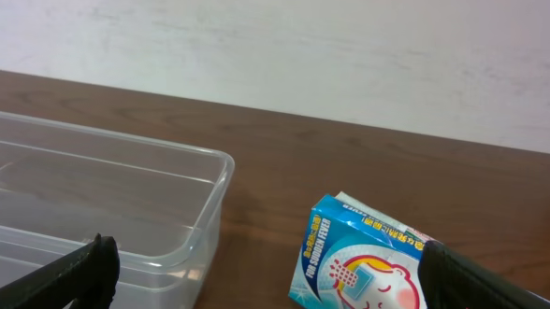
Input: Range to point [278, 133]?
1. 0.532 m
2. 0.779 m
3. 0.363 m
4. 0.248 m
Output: 1
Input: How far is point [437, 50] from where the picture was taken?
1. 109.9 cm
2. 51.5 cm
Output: 2
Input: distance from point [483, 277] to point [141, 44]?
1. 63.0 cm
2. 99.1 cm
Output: 1
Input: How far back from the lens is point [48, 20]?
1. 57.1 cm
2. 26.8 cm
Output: 1
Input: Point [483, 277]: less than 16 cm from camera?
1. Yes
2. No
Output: 1
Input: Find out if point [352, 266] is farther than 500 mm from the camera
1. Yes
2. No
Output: 2
